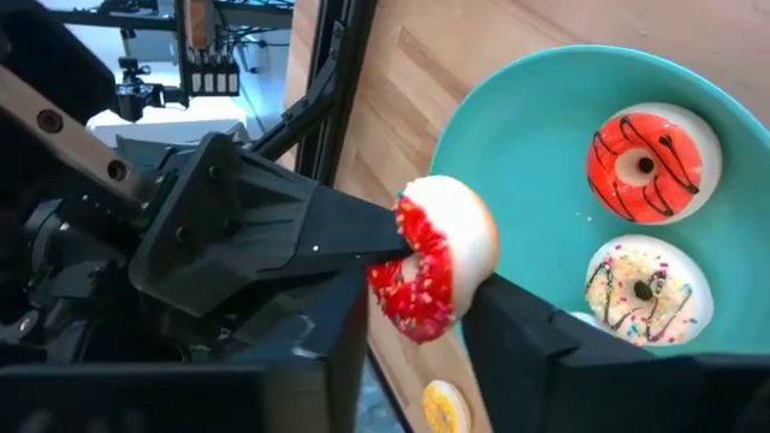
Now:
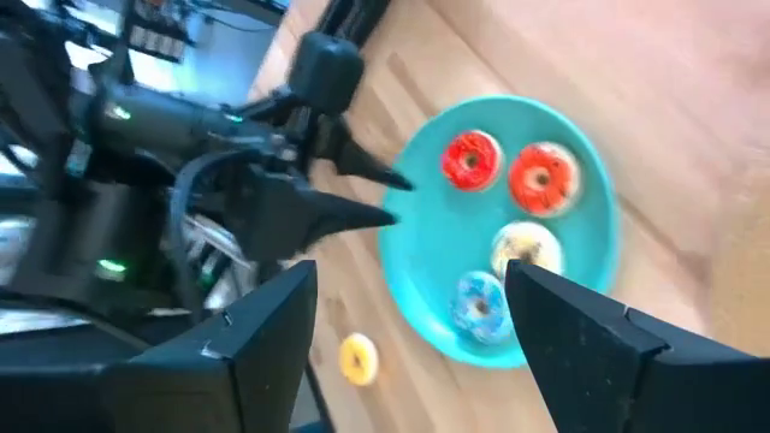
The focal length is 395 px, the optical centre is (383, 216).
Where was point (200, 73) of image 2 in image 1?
[265, 96]
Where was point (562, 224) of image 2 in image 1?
[696, 230]
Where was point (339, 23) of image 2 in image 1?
[340, 14]
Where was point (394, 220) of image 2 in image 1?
hidden
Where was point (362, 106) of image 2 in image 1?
[383, 104]
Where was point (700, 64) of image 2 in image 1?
out of view
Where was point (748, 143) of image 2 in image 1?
out of view
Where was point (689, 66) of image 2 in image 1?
out of view
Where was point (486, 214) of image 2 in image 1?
[566, 224]
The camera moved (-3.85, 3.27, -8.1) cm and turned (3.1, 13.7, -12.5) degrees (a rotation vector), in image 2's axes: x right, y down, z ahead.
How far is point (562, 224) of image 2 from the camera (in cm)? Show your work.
In image 1: (696, 230)
Lens distortion: small
Without the rotation = (696, 230) rotated by (-3.1, -13.7, 12.5) degrees = (556, 297)
Shift in y = 297 - 224 = 73 px
Pixels from centre = 297 - 216 = 81 px
Depth = (focal length · move down - pixels from centre · move ahead) / shift = (395 · 3.27 - 81 · (-8.1)) / 73 = (1291.65 - (-656.1)) / 73 = 1947.75 / 73 = 26.7 cm
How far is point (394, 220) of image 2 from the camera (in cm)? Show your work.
In image 1: hidden, so can't triangulate
Depth ≈ 31.6 cm
